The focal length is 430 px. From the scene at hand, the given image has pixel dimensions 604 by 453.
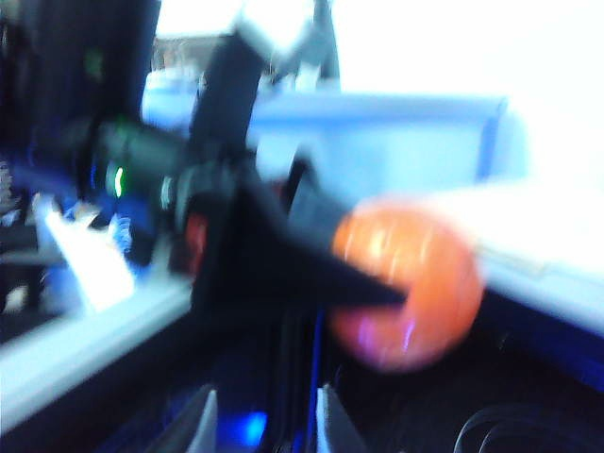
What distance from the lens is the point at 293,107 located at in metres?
0.495

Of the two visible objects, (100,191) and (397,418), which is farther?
(397,418)

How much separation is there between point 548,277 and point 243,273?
0.581 ft

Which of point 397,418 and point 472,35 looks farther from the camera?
point 472,35

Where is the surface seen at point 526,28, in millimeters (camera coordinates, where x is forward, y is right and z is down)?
(749, 380, -341)

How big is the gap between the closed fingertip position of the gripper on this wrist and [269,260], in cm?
8.2

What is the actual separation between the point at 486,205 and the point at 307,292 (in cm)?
28.1

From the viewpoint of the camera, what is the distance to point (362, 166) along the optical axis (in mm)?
596

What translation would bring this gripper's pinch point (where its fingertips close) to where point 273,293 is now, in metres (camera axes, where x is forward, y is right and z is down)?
(0.081, -0.005, -0.009)

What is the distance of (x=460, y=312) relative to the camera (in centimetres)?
17.8

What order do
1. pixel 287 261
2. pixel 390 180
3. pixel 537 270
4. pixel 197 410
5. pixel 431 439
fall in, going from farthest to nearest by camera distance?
pixel 390 180 > pixel 431 439 > pixel 537 270 > pixel 287 261 > pixel 197 410

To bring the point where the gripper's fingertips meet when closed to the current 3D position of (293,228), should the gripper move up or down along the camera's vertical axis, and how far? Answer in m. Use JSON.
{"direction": "up", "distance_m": 0.036}

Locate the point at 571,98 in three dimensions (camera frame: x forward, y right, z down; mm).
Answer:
(707, 433, -208)

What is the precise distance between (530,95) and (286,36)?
730 mm

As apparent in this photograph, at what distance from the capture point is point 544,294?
0.225m

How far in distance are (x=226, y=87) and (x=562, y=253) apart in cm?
23.4

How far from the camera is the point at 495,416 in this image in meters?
0.432

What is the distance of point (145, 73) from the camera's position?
21.8 centimetres

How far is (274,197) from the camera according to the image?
0.175 meters

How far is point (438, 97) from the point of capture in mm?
649

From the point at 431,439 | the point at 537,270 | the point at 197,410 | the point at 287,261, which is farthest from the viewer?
the point at 431,439

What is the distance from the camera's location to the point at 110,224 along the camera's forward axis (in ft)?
0.695

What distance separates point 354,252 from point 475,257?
54mm

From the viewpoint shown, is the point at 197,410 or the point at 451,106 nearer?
the point at 197,410

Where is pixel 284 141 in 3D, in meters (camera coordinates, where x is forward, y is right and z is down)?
(0.503, -0.027, -0.099)

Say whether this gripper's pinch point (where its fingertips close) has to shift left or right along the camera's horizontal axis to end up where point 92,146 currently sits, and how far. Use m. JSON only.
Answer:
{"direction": "left", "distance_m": 0.095}

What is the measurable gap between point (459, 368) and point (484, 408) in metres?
0.061
